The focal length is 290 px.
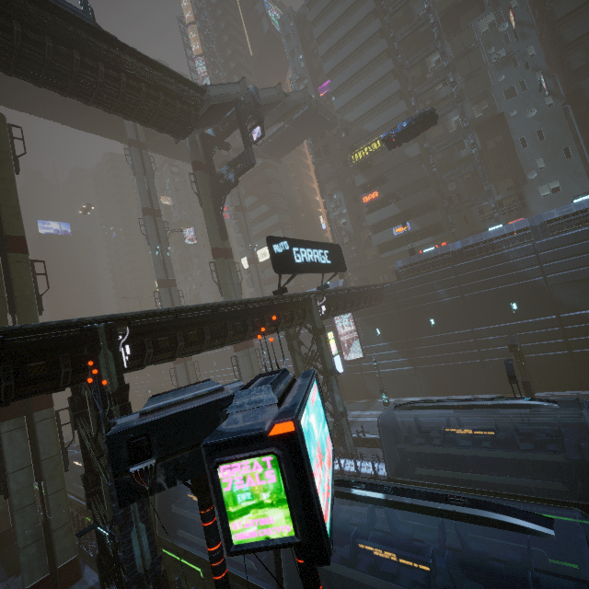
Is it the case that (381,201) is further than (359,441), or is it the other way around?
(381,201)

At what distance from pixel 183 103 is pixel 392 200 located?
2774 centimetres

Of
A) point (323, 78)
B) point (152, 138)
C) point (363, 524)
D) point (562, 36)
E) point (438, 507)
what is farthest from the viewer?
point (323, 78)

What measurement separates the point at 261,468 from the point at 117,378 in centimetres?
962

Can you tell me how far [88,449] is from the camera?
1088 centimetres

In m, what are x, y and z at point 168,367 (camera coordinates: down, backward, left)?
(14.80, -59.56, 25.41)

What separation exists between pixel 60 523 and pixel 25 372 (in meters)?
12.9

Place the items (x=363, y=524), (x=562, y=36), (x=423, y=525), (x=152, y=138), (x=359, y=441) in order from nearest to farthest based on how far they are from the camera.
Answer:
(x=423, y=525)
(x=363, y=524)
(x=359, y=441)
(x=562, y=36)
(x=152, y=138)

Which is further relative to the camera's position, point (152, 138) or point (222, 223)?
point (152, 138)

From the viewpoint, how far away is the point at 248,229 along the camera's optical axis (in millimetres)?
48219

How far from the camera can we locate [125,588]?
948 centimetres

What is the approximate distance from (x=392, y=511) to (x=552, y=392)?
2280 cm

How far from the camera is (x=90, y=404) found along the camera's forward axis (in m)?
12.0

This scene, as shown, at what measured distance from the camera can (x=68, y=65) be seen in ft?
56.9

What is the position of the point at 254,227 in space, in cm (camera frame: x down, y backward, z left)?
(-1314, -5800, 788)

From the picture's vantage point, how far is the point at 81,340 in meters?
9.60

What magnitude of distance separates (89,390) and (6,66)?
63.6 feet

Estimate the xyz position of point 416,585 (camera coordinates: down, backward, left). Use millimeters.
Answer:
(7337, -7418, -3072)

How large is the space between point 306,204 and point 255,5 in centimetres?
3998

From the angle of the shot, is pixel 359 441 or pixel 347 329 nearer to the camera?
pixel 359 441

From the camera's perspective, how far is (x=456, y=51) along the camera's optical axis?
120ft

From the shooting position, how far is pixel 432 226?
37.2 meters

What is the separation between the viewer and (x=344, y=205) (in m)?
45.4
